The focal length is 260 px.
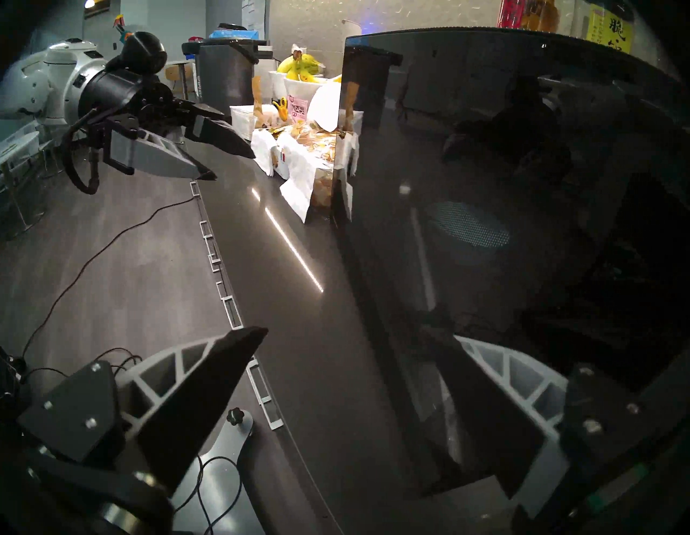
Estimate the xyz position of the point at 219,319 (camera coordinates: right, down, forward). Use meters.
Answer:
(-0.633, 0.302, 1.316)

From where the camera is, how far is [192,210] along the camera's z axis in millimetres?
2052

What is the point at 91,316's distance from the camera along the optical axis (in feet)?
3.916

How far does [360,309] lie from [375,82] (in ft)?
0.864

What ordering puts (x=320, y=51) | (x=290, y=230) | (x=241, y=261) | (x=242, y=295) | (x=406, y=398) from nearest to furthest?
(x=406, y=398) < (x=242, y=295) < (x=241, y=261) < (x=290, y=230) < (x=320, y=51)

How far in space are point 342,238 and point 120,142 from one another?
0.347 m

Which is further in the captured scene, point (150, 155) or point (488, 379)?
point (150, 155)

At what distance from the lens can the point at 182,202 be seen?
213.6 cm

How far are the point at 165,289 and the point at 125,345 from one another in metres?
0.392

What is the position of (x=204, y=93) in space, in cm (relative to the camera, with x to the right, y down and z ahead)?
(-56.0, -68.1, 96.4)

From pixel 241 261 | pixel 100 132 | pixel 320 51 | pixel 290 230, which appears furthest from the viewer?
pixel 320 51

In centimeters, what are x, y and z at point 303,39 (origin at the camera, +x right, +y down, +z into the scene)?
(-18.0, -104.7, 110.7)

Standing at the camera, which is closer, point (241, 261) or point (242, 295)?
point (242, 295)

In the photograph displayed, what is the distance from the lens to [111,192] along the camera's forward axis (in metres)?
2.178

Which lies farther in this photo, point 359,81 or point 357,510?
point 359,81

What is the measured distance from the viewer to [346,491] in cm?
19.7

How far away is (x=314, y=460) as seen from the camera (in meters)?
0.216

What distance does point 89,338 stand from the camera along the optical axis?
1.100m

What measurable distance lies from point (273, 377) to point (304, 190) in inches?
13.48

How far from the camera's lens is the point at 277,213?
0.521 m

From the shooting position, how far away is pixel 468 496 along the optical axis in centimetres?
19.4

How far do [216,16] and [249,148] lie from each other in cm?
406.3

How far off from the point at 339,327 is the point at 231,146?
0.818 feet
